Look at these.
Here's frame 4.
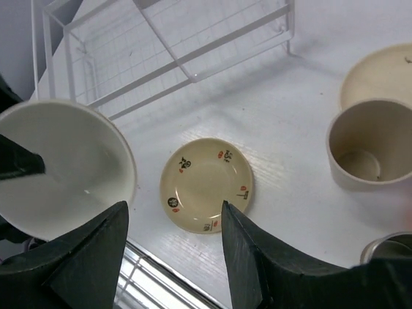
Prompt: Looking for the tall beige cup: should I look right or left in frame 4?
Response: right

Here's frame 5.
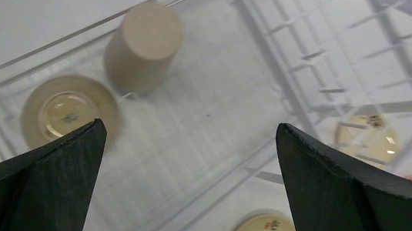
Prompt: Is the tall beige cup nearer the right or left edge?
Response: left

